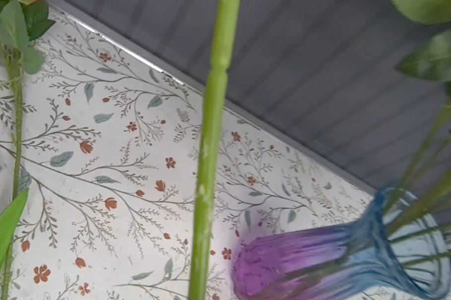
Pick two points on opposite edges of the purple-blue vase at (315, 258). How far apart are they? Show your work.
True size ≈ 22.4 cm
Opposite edges: (233, 272), (442, 238)
Size in the image = √((442 − 233)² + (272 − 238)²) = 212 px
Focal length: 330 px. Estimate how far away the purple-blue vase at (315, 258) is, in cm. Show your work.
Distance = focal length × true size ÷ size in the image = 330 × 22.4 ÷ 212 = 34.9 cm
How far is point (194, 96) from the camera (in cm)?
54.8
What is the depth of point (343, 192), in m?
0.657
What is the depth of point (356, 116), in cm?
60.2
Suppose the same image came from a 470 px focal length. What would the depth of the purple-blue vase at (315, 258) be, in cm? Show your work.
Distance = focal length × true size ÷ size in the image = 470 × 22.4 ÷ 212 = 49.7 cm
